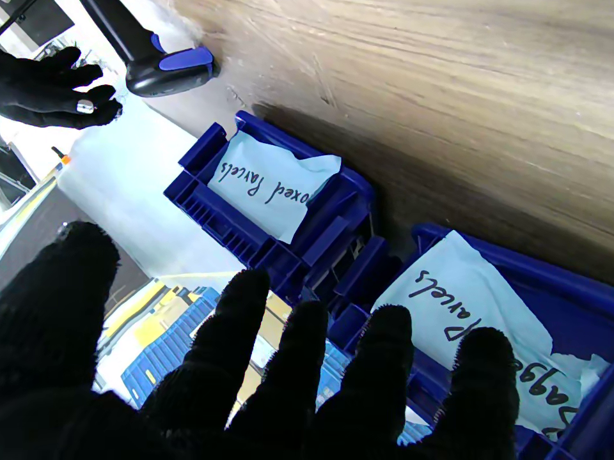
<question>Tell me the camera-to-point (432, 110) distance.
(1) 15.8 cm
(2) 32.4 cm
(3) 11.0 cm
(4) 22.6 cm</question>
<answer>(4)</answer>
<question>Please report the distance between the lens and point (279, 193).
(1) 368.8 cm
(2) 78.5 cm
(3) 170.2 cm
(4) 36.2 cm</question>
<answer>(4)</answer>
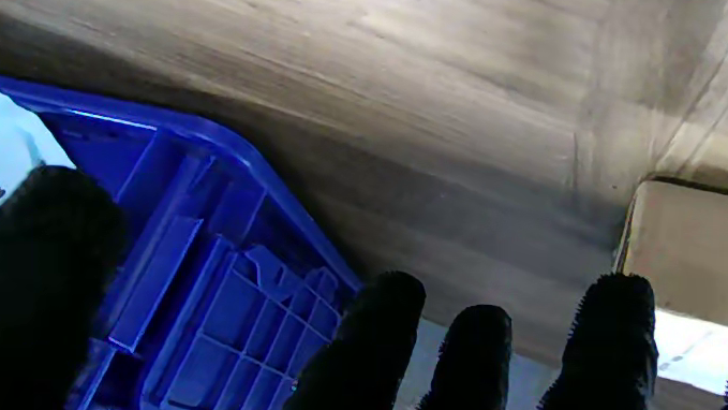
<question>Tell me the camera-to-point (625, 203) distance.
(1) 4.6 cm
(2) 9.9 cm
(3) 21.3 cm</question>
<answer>(3)</answer>
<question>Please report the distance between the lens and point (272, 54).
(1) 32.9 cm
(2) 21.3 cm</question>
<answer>(2)</answer>
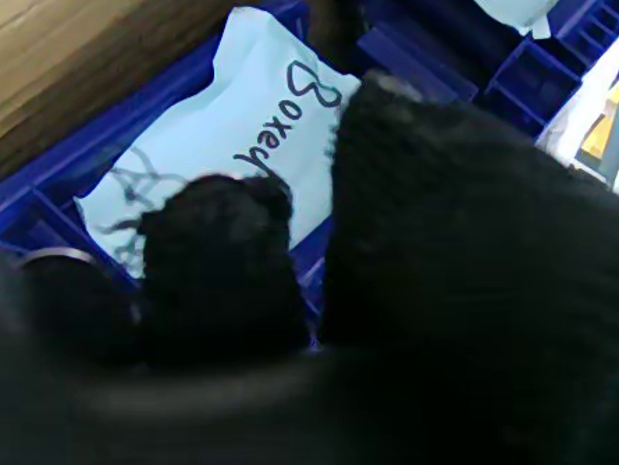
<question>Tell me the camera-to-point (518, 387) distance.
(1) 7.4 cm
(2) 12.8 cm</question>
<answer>(1)</answer>
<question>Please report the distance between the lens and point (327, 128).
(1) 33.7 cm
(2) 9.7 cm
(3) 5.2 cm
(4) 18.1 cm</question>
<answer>(1)</answer>
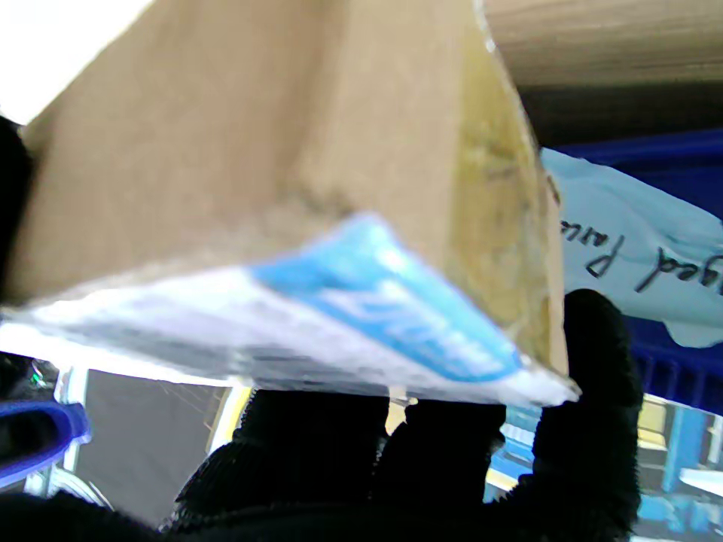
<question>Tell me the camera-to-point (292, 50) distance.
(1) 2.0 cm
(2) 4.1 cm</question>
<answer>(2)</answer>
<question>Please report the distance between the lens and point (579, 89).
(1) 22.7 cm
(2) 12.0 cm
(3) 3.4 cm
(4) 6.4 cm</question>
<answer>(1)</answer>
